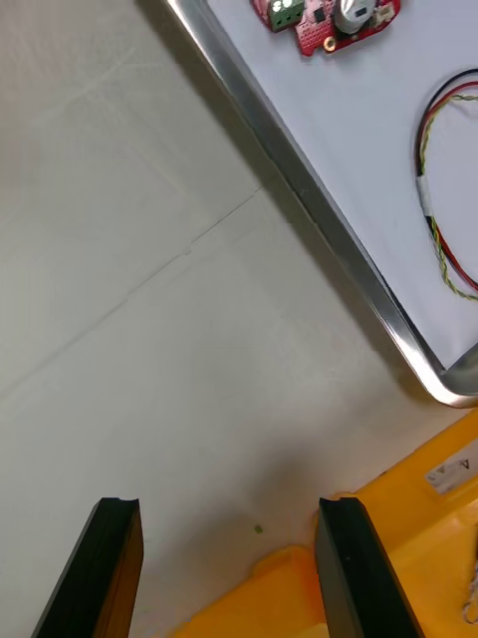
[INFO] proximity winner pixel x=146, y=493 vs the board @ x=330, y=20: The board @ x=330, y=20.
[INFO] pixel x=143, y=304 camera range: 9.1 in.
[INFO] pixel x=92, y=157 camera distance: 8.1 in.
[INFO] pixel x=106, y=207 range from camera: 8.4 in.
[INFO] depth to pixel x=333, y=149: 8.7 in.
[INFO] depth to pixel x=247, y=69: 8.0 in.
